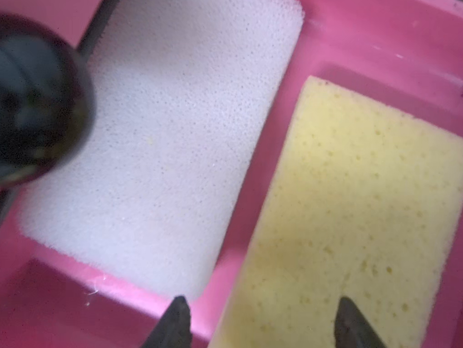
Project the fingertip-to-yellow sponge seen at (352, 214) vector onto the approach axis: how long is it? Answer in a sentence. Looking down the gripper's axis, the fingertips are behind the yellow sponge seen at (352, 214) by 30 millimetres.
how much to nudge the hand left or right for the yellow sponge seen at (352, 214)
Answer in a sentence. Taken left-right from the claw, the yellow sponge seen at (352, 214) is located 35 millimetres to the right.
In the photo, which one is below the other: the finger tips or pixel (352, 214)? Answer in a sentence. In the photo, the finger tips are below pixel (352, 214).
